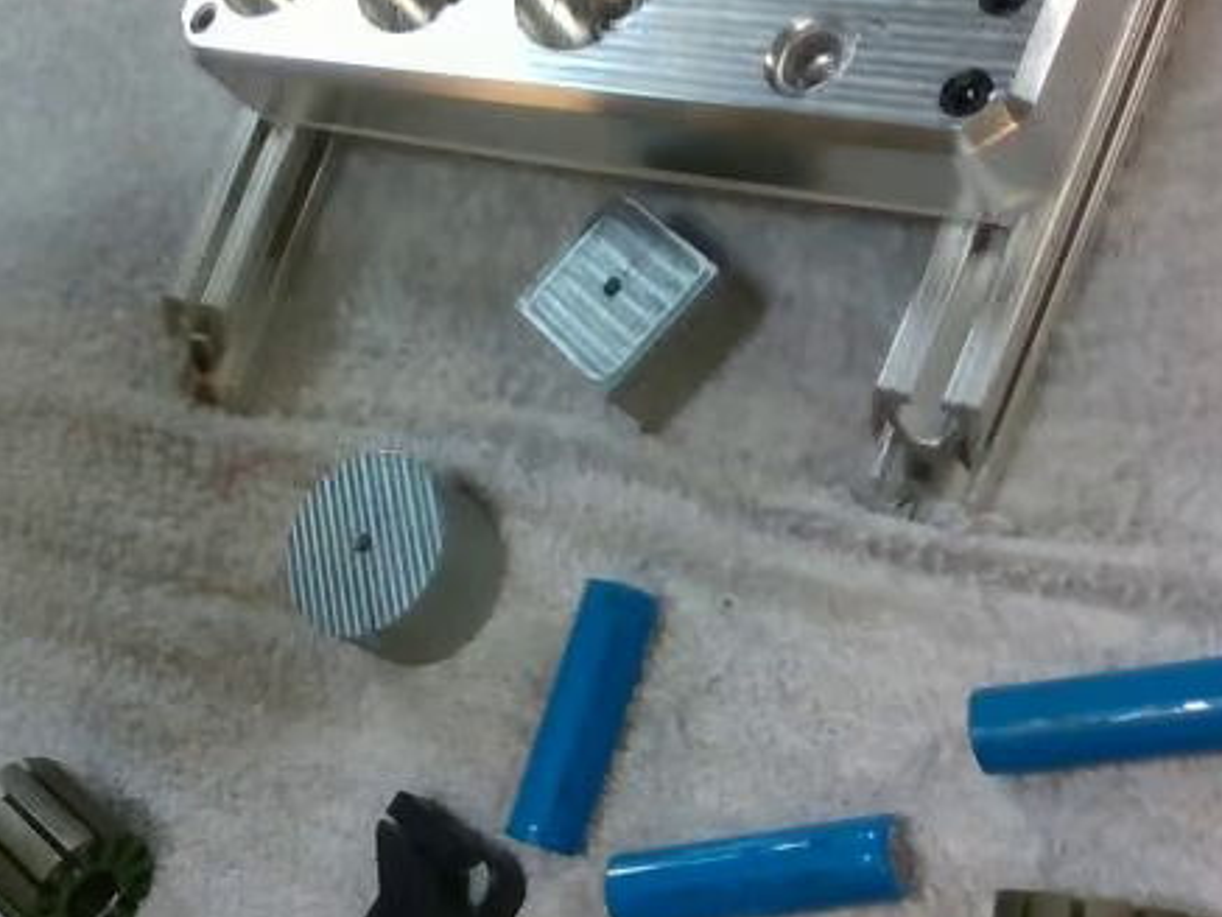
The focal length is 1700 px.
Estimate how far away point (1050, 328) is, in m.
0.37
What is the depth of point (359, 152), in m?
0.50
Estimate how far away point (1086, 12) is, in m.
0.34
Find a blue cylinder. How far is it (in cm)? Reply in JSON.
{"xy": [795, 870], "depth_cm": 35.7}
